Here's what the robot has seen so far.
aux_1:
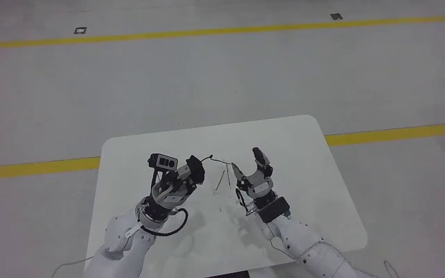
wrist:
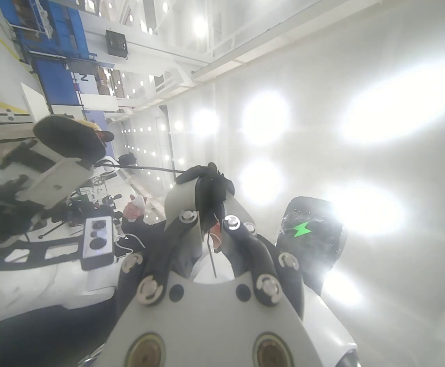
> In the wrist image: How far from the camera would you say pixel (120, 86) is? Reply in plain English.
The distance between the lens and pixel (120, 86) is 18.3 ft.
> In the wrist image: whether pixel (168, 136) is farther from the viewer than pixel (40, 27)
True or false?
true
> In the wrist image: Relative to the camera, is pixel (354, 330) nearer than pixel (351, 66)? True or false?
false
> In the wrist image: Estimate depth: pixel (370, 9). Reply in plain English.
From where the picture was taken, pixel (370, 9) is about 9.2 ft away.
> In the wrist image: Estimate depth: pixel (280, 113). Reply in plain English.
From the lens, pixel (280, 113) is about 12.7 ft away.
